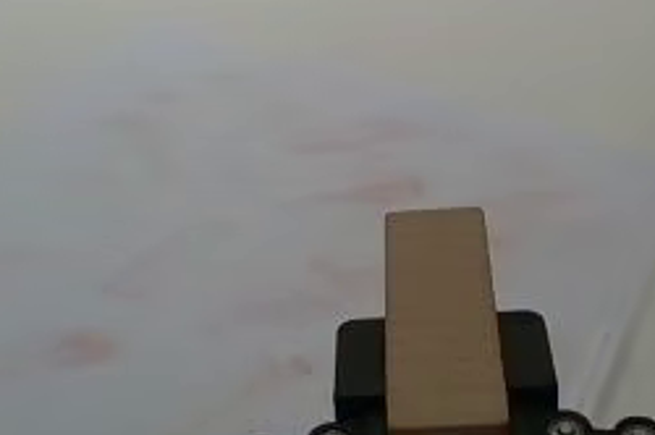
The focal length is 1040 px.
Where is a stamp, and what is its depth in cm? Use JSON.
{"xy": [444, 341], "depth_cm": 16.1}
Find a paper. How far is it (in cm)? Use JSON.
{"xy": [51, 318], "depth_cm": 27.7}
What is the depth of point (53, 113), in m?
0.35
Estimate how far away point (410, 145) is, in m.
0.34
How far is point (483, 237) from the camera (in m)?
0.18
